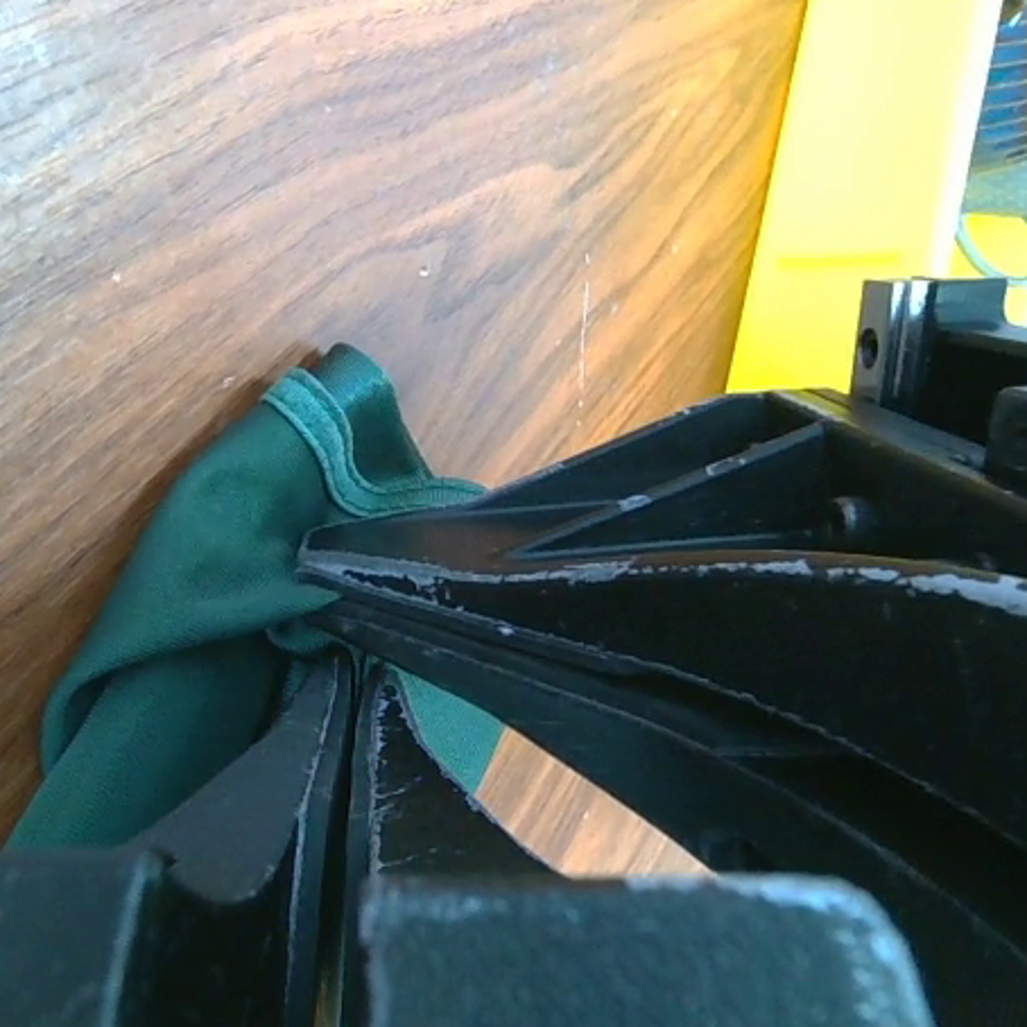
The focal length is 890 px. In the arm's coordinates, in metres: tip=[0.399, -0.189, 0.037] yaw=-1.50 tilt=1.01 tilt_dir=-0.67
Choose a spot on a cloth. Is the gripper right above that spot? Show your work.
Cloth: pixel (168, 693)
Where the gripper would land: (263, 651)
Offset right in the image: about -0.028 m
Offset up in the image: about 0.002 m
Image right, in the arm's axes = (cos(yaw), sin(yaw)) = (cos(-1.50), sin(-1.50)) = (0.071, -0.997)
Image up, in the arm's axes = (-sin(yaw), cos(yaw)) = (0.997, 0.071)
Move = offset right * image right + offset up * image up = -0.028 * (0.071, -0.997) + 0.002 * (0.997, 0.071) = (0.000, 0.028) m
New position = tip + move = (0.399, -0.189) + (0.000, 0.028) = (0.399, -0.161) m
Distance to move = sqrt(0.000^2 + 0.028^2) = 0.028 m
Lined up (within 0.02 m)? 0.028 >= 0.02, so no
